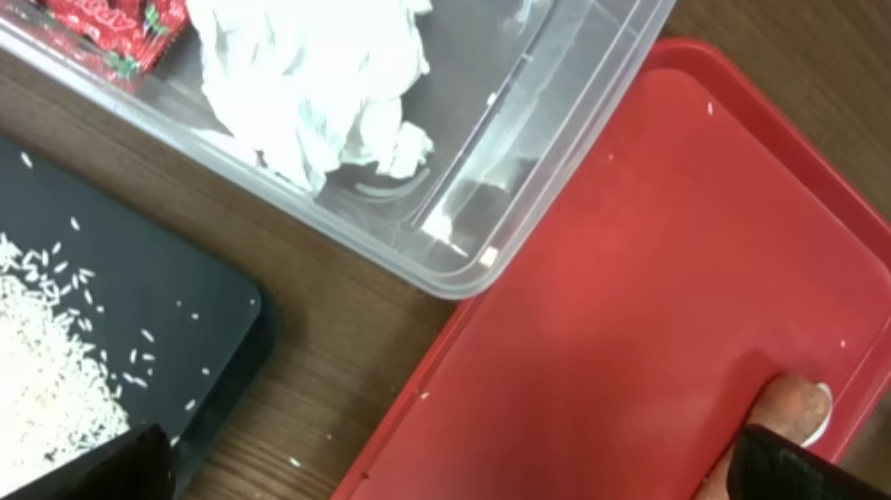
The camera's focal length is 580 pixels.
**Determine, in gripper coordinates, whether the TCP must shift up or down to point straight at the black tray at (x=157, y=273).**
down

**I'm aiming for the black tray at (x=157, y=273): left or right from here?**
left

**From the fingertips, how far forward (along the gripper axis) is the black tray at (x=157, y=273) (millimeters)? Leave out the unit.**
170

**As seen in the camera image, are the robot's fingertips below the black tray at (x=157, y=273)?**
yes

